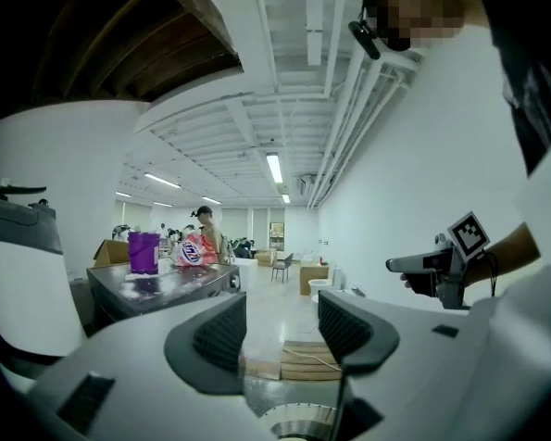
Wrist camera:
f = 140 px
How far is pixel (408, 233) to pixel (186, 240)? Answer in centimeters.
157 cm.
Give an estimate of the distance between pixel (209, 219) and pixel (330, 173). Answer in centimeters.
221 cm.
Where along the depth axis is pixel (269, 296), counting from the camera? Answer in centimeters.
273 cm.
